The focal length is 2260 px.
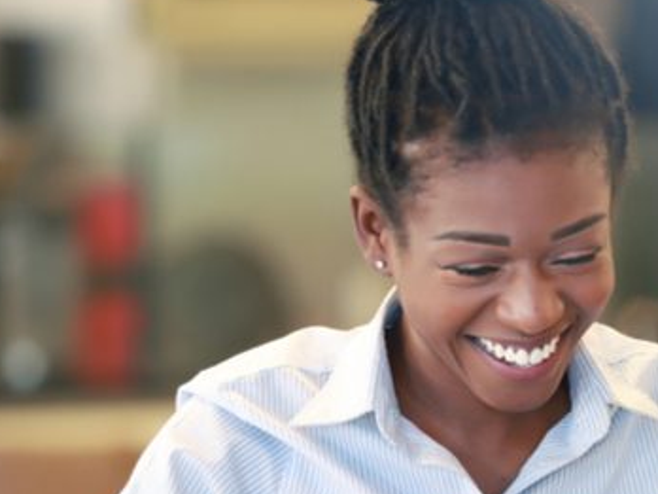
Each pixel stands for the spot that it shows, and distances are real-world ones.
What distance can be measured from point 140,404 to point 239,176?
2.57 meters

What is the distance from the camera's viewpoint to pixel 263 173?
21.3 feet

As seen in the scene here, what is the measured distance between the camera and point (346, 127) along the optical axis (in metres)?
1.64

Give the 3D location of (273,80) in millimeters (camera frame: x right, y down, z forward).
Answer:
(-158, -473, 6484)

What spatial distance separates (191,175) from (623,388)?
194 inches

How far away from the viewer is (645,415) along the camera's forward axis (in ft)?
5.34

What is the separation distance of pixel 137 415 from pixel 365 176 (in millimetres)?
2384

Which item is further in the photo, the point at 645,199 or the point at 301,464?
the point at 645,199

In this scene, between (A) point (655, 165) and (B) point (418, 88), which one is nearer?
(B) point (418, 88)

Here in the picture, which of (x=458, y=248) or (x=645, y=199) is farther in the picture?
(x=645, y=199)

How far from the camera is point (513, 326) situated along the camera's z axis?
1495 millimetres

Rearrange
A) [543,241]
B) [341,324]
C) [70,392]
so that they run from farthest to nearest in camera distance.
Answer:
[341,324] > [70,392] > [543,241]

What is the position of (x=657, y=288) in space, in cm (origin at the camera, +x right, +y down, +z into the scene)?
(94, 12, 645)

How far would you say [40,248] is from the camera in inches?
254

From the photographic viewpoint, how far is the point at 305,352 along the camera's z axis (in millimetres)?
1655

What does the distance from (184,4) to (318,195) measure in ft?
2.31

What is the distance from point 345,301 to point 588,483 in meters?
4.78

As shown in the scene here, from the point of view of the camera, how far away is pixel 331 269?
651 cm

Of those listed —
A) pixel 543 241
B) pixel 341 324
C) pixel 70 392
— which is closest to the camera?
pixel 543 241

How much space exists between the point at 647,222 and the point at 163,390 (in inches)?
107

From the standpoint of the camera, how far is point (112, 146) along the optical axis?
6.83m

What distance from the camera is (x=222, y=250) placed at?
6237 mm

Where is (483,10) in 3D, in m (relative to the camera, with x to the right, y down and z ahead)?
(0.11, -0.16, 1.56)
